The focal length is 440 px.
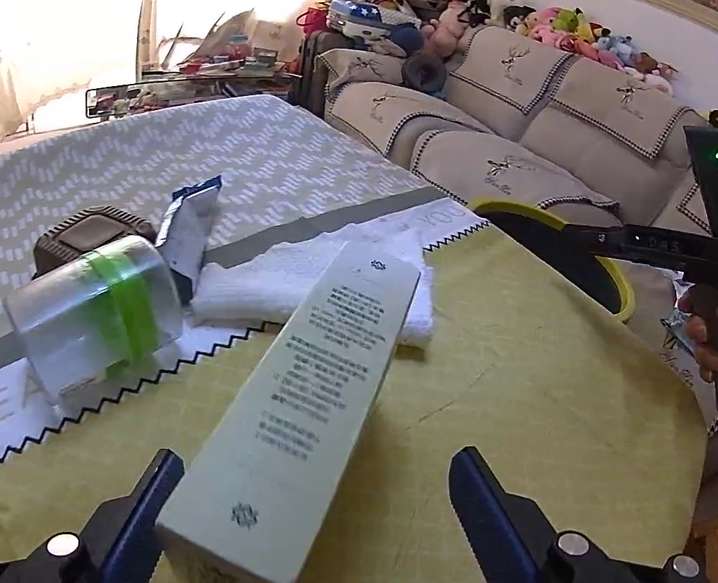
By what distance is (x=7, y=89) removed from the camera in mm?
1846

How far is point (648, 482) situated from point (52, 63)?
3117 millimetres

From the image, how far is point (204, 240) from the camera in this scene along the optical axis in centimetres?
24.8

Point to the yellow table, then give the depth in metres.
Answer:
[492, 420], 0.198 metres

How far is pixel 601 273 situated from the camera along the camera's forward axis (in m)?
0.507

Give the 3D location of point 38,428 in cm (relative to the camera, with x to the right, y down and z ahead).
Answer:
(-13.2, 5.3, 13.7)

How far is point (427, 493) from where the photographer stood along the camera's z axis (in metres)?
0.160

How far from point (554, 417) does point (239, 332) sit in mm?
170

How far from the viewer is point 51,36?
1826mm

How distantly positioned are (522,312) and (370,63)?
2.149 meters

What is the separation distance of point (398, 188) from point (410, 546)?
31.1 cm

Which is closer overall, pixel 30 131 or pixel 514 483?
pixel 514 483

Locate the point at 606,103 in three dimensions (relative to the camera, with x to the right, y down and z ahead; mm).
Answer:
(1038, -808, 1472)

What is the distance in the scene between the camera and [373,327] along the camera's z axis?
0.398 feet

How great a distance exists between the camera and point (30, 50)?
179.6 cm

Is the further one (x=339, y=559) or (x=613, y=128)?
(x=613, y=128)

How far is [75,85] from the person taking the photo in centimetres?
211.1

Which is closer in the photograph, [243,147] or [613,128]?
[243,147]
